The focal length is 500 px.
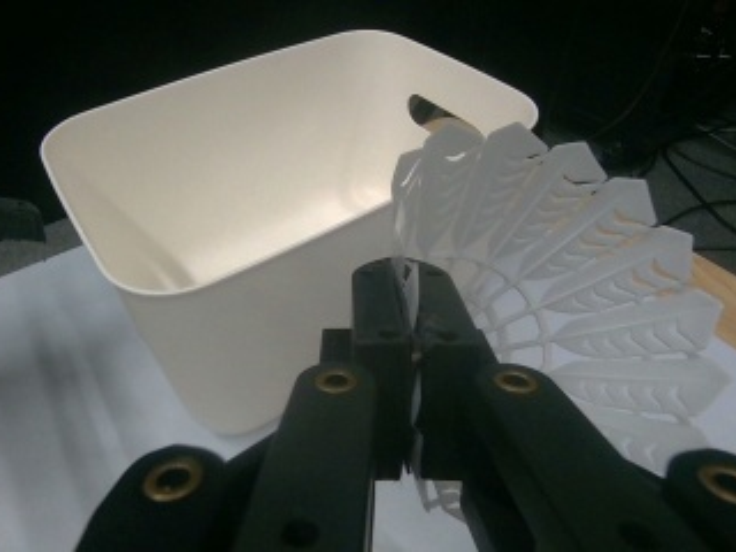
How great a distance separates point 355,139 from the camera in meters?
0.436

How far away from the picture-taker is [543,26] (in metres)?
1.359

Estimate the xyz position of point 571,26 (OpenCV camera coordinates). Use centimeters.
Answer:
(52.9, -65.2, 132.0)

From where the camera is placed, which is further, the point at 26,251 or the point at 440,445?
the point at 26,251

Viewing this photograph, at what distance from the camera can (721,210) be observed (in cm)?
145.9

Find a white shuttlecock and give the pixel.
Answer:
[571,286]

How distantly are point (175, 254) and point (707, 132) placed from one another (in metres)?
1.924

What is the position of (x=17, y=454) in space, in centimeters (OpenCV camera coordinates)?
(-21.8, 11.1, 30.0)

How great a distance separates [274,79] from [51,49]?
89.1 cm

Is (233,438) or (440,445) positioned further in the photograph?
(233,438)

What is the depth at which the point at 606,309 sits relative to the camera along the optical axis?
0.155 metres

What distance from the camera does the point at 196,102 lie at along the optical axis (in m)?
0.337

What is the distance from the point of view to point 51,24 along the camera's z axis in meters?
0.952

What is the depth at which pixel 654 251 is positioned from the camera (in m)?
0.140

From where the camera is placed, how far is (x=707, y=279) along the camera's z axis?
431 millimetres

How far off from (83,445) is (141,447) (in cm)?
3.7

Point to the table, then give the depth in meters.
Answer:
[8,403], 0.325 meters

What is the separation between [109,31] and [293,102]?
0.877 metres

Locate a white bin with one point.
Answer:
[205, 208]

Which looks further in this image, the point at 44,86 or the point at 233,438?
the point at 44,86
